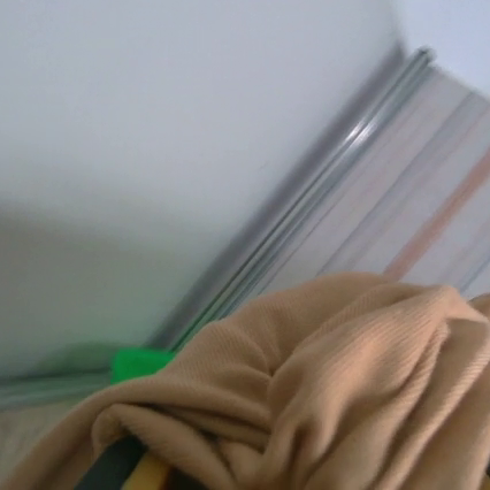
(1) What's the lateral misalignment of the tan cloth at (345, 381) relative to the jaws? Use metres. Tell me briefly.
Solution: Estimate: 0.006 m to the right.
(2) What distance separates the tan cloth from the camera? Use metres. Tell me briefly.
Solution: Depth: 0.067 m.
